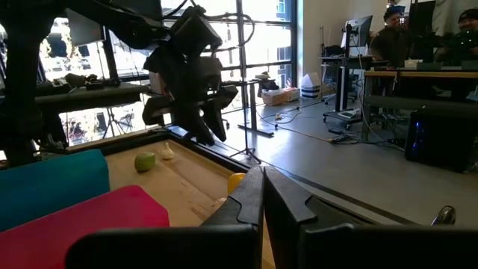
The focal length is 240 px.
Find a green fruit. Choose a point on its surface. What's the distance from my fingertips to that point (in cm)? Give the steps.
Where the fingertips would meet: at (267, 176), depth ≈ 10.9 cm
Green fruit: at (145, 161), depth ≈ 56.4 cm
Forward = object depth - fingertip depth = 56.4 - 10.9 = 45.5 cm
Right of the fingertips ≈ -24.1 cm
Down from the fingertips ≈ 4.2 cm
Total distance = √(forward² + right² + down²) = √(45.5² + (-24.1)² + 4.2²) = 51.7 cm
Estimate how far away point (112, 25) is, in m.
0.430
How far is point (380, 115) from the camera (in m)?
2.878
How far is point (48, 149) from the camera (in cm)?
64.7
